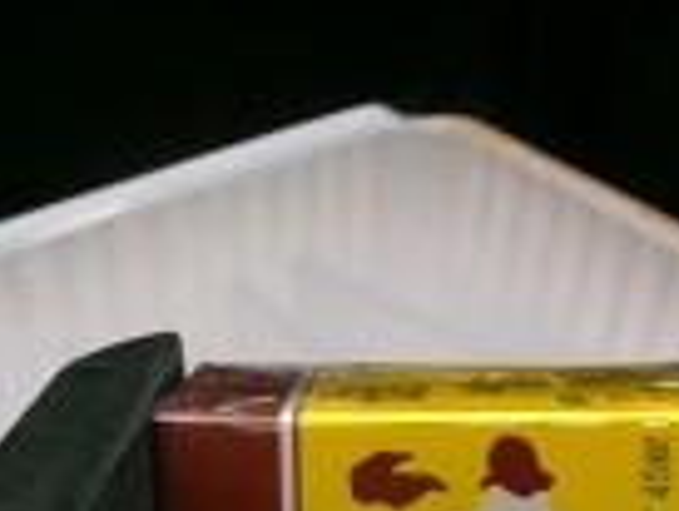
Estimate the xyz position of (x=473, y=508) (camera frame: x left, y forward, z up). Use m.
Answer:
(-0.011, 0.083, -0.020)

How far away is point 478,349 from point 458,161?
65 mm

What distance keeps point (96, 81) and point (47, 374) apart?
37.86 inches

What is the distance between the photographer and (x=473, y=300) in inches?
14.55

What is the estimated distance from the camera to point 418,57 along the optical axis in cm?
149.5

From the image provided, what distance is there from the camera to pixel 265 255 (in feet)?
1.15

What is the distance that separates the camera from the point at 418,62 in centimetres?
149.7

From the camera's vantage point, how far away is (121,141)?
1.28 meters

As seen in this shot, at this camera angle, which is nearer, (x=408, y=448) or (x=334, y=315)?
(x=408, y=448)

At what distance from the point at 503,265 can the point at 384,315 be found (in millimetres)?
48

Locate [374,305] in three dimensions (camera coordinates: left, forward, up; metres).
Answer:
(-0.013, 0.379, -0.018)

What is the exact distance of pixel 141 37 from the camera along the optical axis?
1245 mm

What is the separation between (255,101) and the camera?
1395 millimetres

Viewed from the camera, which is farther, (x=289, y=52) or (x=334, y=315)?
(x=289, y=52)

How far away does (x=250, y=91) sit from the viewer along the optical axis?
4.525 feet

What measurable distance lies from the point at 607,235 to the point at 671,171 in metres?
1.48

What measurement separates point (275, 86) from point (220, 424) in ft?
4.40

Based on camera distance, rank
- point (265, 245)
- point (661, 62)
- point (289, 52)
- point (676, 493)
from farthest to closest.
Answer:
point (661, 62)
point (289, 52)
point (265, 245)
point (676, 493)

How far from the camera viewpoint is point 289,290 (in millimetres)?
360

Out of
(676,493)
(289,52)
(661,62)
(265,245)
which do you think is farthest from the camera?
(661,62)

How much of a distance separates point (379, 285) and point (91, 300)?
0.11 meters

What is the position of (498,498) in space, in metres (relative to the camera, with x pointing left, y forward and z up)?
(-0.013, 0.083, -0.019)
